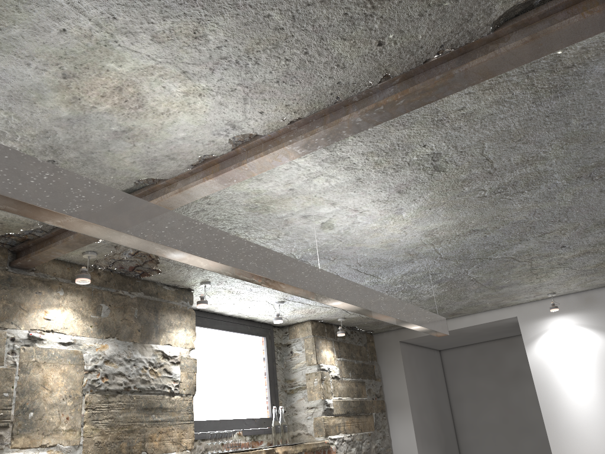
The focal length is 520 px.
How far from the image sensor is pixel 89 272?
9.88 feet

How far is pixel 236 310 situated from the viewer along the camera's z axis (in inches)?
171

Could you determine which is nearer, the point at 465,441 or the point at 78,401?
the point at 78,401

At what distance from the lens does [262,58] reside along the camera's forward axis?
5.04ft

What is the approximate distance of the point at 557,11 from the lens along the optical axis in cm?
146

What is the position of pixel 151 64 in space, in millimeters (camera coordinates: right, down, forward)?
(-435, -469, 1509)

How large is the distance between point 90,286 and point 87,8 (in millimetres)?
2022

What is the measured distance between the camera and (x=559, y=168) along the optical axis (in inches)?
95.8

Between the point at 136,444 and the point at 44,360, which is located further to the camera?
the point at 136,444

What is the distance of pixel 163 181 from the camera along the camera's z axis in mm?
2169

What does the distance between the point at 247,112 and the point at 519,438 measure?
5959mm

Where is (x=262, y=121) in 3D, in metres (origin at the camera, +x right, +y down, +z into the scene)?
(-0.14, -0.37, 1.83)

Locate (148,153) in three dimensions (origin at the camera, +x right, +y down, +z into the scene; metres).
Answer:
(-0.58, -0.27, 1.96)

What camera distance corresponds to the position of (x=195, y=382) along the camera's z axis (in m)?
3.45

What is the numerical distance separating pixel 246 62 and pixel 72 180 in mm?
619

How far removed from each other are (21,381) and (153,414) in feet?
2.78

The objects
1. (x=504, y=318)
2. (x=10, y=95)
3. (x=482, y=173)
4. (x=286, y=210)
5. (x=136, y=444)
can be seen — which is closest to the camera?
(x=10, y=95)

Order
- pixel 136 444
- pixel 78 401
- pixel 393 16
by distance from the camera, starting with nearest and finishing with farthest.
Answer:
pixel 393 16 < pixel 78 401 < pixel 136 444

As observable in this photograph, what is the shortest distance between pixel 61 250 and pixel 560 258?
3352 mm

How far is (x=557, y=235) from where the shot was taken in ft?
11.0

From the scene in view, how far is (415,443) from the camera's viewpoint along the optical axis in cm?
550

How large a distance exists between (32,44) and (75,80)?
0.54 ft

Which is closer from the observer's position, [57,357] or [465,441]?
[57,357]
